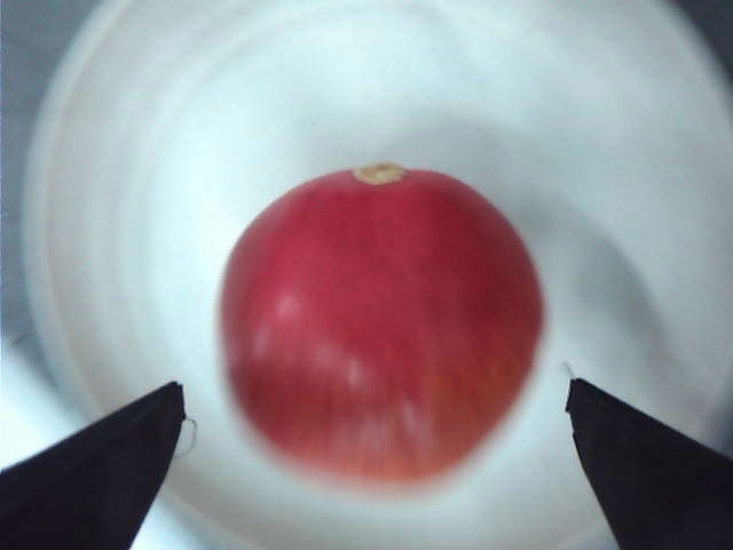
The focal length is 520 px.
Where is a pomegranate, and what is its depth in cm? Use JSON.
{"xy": [385, 321], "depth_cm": 9.7}
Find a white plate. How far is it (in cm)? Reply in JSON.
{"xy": [641, 183], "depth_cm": 14.5}
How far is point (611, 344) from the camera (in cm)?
15.9
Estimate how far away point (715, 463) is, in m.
0.08
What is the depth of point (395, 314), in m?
0.10
